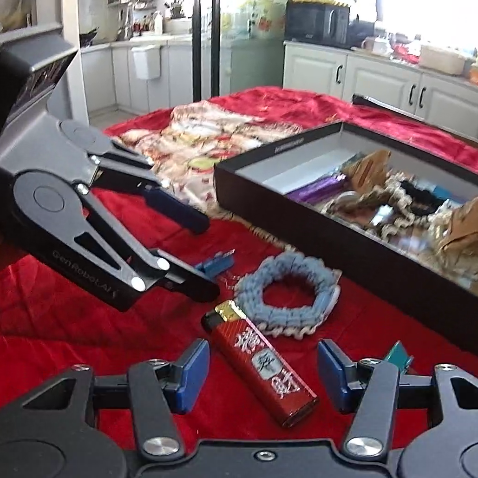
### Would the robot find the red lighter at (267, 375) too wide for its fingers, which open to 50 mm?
no

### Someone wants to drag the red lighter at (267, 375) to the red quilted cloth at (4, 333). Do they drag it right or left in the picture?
left

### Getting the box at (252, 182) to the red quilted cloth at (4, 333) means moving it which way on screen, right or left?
left

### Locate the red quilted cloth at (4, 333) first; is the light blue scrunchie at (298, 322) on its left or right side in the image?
right

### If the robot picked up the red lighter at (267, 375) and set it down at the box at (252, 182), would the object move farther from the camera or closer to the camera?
farther

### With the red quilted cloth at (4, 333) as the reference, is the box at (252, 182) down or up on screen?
up

